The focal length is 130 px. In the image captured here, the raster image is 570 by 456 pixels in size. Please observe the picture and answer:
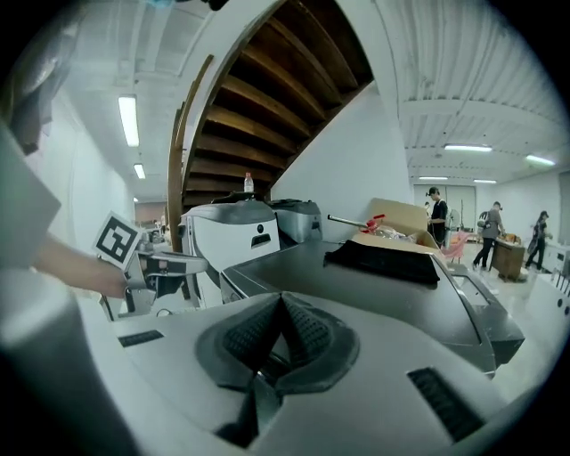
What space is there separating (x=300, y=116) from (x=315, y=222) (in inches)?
46.27

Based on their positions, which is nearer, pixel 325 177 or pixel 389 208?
pixel 389 208

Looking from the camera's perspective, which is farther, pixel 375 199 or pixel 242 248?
pixel 375 199

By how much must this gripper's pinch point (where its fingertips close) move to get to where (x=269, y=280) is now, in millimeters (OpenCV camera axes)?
(-30, 82, 212)

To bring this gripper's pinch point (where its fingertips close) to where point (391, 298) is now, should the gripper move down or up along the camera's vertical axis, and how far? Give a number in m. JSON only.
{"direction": "down", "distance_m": 0.090}

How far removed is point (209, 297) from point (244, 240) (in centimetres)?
41.1

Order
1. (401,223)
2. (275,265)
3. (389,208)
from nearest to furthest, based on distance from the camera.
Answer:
1. (275,265)
2. (401,223)
3. (389,208)

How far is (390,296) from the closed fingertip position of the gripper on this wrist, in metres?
0.262

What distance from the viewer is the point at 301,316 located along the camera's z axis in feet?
0.263

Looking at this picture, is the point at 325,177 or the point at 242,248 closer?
the point at 242,248

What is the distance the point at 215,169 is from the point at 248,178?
0.675m

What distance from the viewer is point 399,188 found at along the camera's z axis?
1.060m

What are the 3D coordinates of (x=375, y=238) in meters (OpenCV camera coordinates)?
(0.497, 0.065, 0.654)

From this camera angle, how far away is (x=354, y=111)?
111.1 cm

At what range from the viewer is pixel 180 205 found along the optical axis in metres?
1.256

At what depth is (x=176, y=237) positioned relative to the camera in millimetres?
1243

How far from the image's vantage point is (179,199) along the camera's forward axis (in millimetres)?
1242

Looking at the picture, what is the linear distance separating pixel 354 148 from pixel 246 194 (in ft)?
4.154

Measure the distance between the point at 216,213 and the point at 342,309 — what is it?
68.6 cm

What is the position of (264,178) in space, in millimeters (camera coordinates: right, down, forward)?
(-287, -672, 1815)

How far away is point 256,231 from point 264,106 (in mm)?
1044

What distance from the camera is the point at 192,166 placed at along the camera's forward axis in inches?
44.02

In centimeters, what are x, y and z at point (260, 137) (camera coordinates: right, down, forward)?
(-23.8, -88.2, 118.5)

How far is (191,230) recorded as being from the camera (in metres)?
0.715

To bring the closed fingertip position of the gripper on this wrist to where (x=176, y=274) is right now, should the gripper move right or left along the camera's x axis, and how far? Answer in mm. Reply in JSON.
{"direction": "left", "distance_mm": 166}

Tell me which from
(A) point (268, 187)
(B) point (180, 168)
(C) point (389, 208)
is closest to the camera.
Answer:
(C) point (389, 208)

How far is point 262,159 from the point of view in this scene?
1.476 meters
